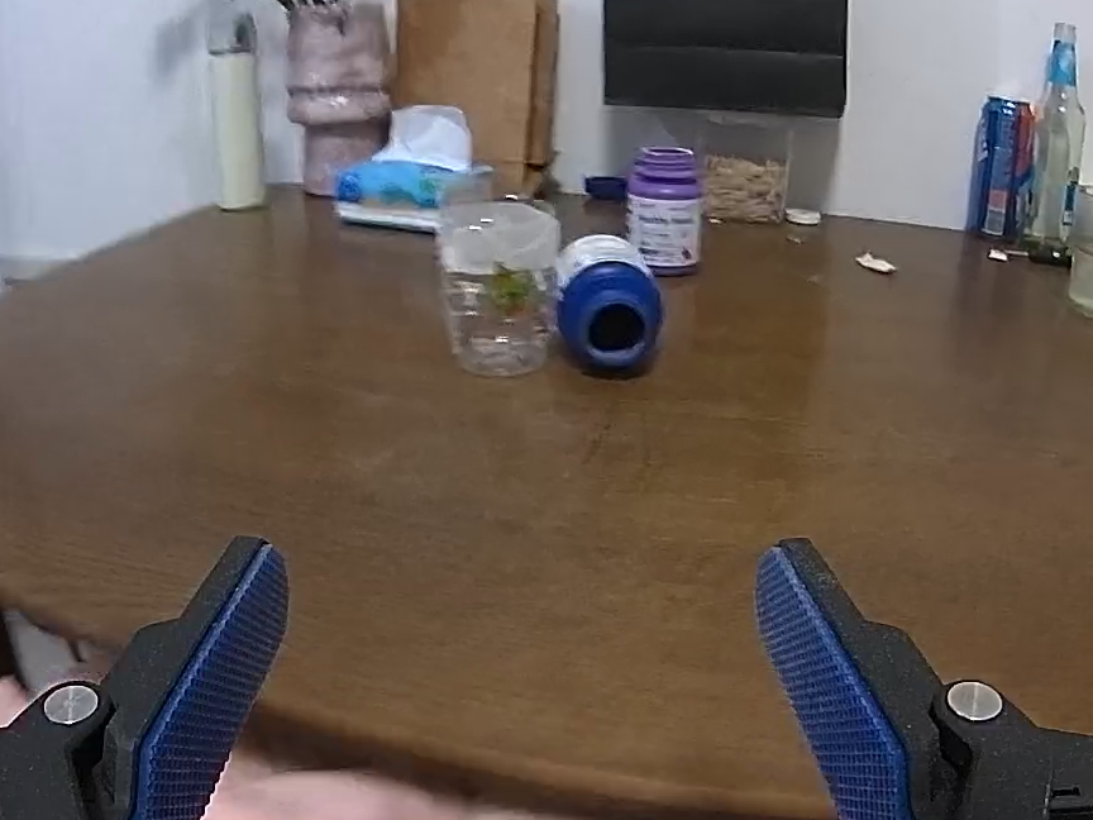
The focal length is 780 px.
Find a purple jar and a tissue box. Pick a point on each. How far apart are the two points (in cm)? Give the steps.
Purple jar: pixel (663, 211), depth ≈ 60.7 cm
Tissue box: pixel (414, 181), depth ≈ 74.6 cm
Gap in the image plane ≈ 22.4 cm
Depth gap = 74.6 - 60.7 = 13.9 cm
Total distance = √(gap in the image plane² + depth gap²) = √(22.4² + 13.9²) = 26.4 cm
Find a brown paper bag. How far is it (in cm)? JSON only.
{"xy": [478, 71], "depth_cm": 85.1}
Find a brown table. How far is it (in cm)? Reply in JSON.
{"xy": [660, 490], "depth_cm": 34.1}
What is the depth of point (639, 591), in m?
0.28
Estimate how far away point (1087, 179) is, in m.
0.75
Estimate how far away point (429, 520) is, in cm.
31.9
